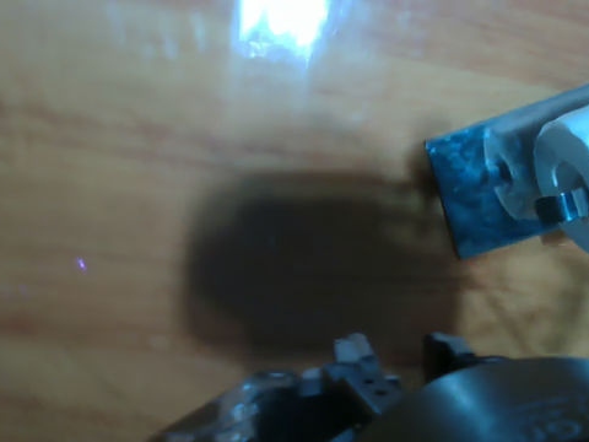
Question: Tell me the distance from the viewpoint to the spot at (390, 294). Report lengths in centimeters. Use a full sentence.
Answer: The camera sees the spot at (390, 294) at a depth of 43.4 cm.

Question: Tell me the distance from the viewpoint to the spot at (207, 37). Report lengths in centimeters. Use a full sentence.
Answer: The camera sees the spot at (207, 37) at a depth of 38.7 cm.

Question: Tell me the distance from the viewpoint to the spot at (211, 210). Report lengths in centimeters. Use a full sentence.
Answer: The camera sees the spot at (211, 210) at a depth of 41.5 cm.

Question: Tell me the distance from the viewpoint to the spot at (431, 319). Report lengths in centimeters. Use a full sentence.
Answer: The camera sees the spot at (431, 319) at a depth of 44.1 cm.

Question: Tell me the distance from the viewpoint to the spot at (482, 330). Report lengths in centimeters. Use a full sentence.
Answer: The camera sees the spot at (482, 330) at a depth of 44.5 cm.

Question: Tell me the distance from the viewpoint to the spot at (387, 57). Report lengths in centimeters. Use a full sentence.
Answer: The camera sees the spot at (387, 57) at a depth of 39.2 cm.

